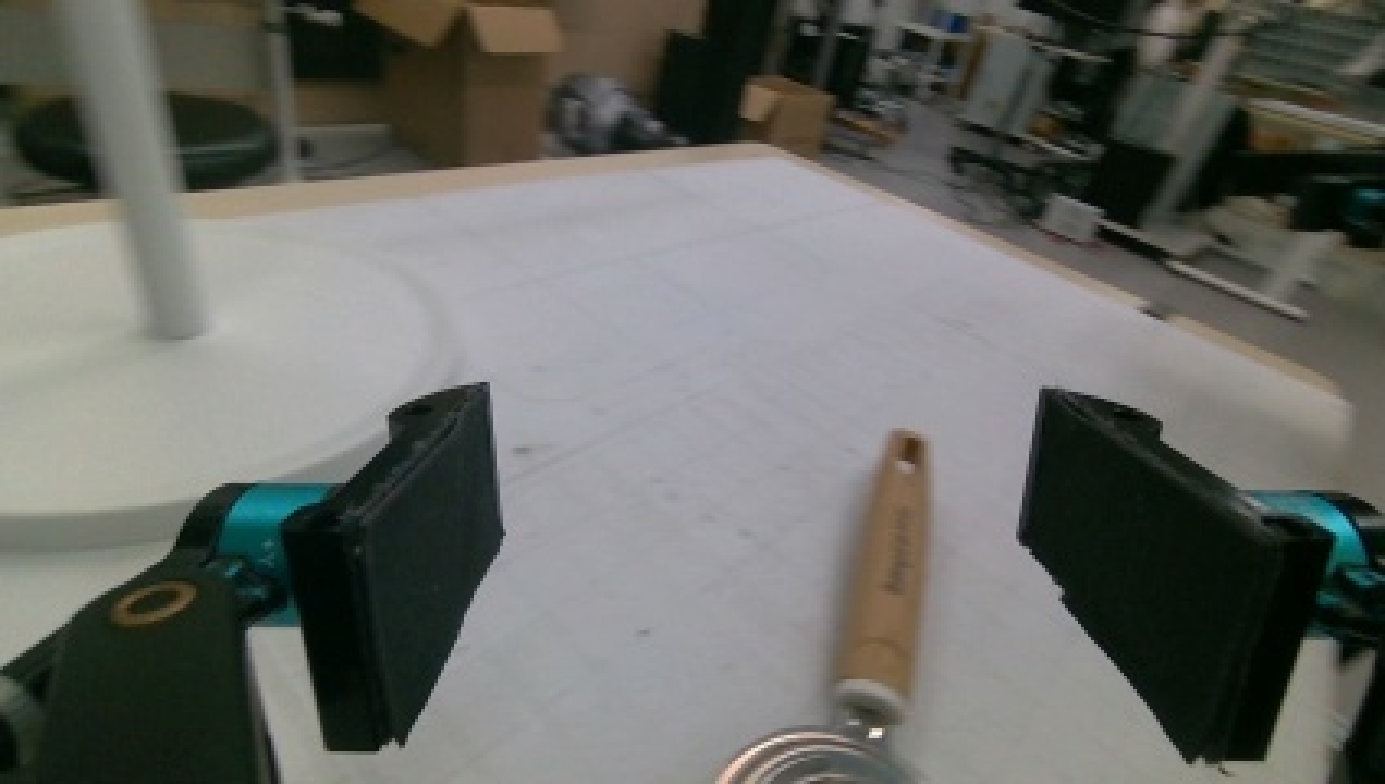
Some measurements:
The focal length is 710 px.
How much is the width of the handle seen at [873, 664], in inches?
0.8
